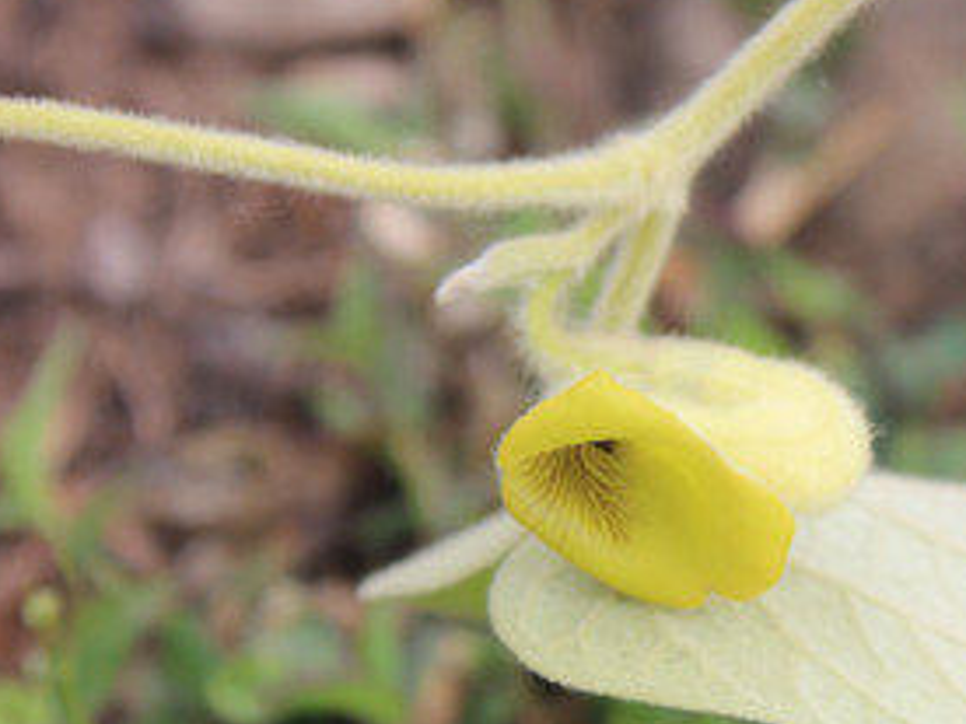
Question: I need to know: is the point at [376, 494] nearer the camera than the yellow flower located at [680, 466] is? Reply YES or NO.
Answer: NO

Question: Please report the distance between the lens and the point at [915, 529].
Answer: Its depth is about 19.0 cm.

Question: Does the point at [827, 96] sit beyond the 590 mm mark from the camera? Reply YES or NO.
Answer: NO

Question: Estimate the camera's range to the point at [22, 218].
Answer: It's roughly 25.8 cm from the lens.

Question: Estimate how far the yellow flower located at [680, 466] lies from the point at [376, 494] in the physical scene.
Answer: Around 8.0 cm, point to point.

